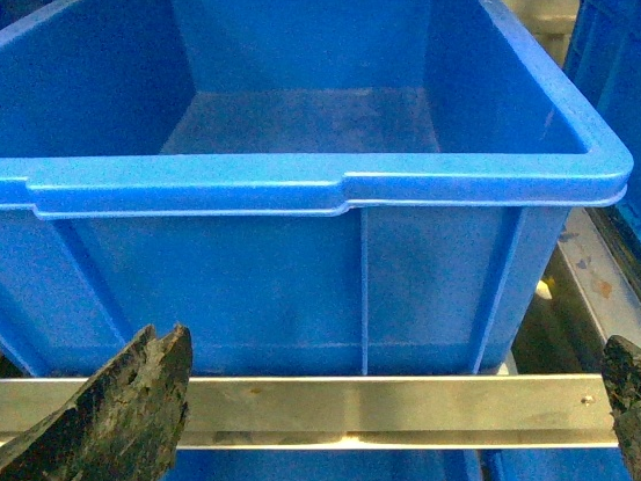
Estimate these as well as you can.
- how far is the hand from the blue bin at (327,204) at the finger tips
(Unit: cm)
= 8.1
